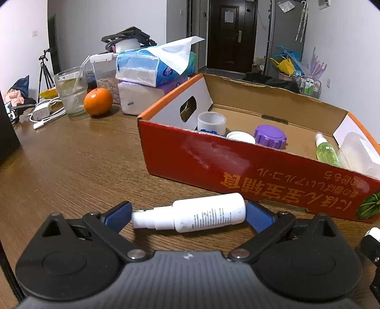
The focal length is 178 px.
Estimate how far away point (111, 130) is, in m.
0.29
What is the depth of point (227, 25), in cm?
334.5
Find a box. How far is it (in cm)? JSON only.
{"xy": [237, 166], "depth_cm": 15.4}
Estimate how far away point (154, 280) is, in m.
0.04
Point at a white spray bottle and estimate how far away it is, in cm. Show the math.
Position in the image: (202, 212)
Edges: (186, 199), (191, 232)
Apparent size = √((191 − 186)² + (232 − 199)²) = 33 px
Actual size ≈ 2.7 cm
Depth = focal length × actual size ÷ apparent size = 178 × 2.7 ÷ 33 = 14.6 cm
